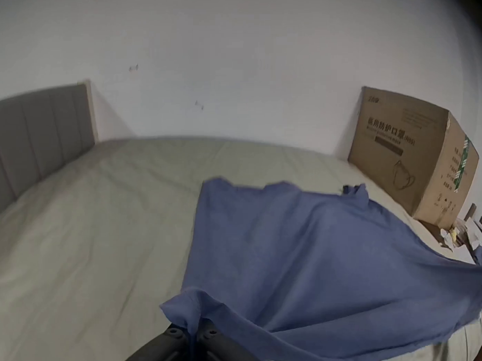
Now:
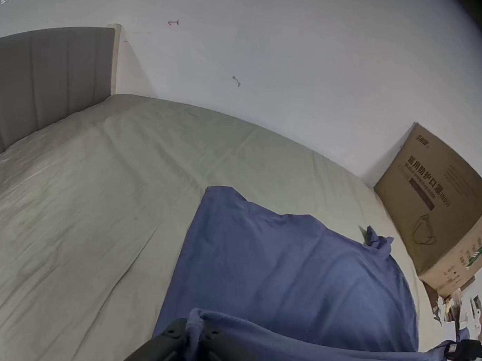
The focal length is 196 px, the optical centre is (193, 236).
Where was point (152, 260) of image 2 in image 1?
[168, 241]
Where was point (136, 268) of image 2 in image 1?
[157, 248]
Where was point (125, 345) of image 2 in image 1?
[161, 301]
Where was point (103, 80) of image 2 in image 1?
[86, 131]
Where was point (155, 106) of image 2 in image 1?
[137, 144]
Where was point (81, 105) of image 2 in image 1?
[73, 155]
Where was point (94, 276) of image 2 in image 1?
[125, 261]
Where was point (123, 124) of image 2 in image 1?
[116, 162]
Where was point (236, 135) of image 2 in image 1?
[211, 150]
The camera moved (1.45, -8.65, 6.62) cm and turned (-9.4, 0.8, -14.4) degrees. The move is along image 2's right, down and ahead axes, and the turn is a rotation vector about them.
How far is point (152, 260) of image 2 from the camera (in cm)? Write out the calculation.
Same point in image 1: (168, 241)
Lens distortion: small
With the camera's turn undone = (168, 241) rotated by (9.4, -0.8, 14.4) degrees = (169, 202)
Parallax in y = 202 - 260 = -58 px
Pixels from centre = 202 - 236 = -34 px
Depth = (focal length * move down - pixels from centre * move ahead) / parallax = (196 * (-8.65) - (-34) * 6.62) / (-58) = (-1695.4 - (-225.08)) / (-58) = -1470.32 / (-58) = 25.4 cm
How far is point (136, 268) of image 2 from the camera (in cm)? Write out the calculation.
Same point in image 1: (157, 248)
Lens distortion: small
With the camera's turn undone = (157, 248) rotated by (9.4, -0.8, 14.4) degrees = (156, 206)
Parallax in y = 206 - 268 = -62 px
Pixels from centre = 206 - 236 = -30 px
Depth = (focal length * move down - pixels from centre * move ahead) / parallax = (196 * (-8.65) - (-30) * 6.62) / (-62) = (-1695.4 - (-198.6)) / (-62) = -1496.8 / (-62) = 24.1 cm
